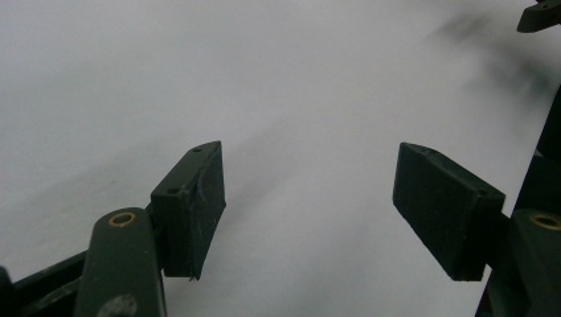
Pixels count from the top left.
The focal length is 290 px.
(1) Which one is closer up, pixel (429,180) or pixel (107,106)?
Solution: pixel (429,180)
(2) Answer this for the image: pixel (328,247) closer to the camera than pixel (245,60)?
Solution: yes
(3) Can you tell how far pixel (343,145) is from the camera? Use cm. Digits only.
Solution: 18.5
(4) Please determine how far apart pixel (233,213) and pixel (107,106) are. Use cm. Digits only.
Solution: 8.2
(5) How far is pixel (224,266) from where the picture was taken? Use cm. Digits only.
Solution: 13.2
